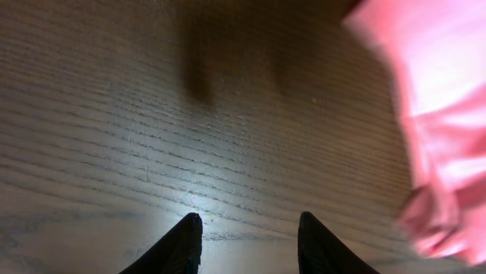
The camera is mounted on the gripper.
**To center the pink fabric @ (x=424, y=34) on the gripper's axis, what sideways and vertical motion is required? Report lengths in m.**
0.106 m right, 0.063 m up.

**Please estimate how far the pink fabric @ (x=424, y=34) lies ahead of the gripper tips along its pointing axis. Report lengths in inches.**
About 3.4 in.

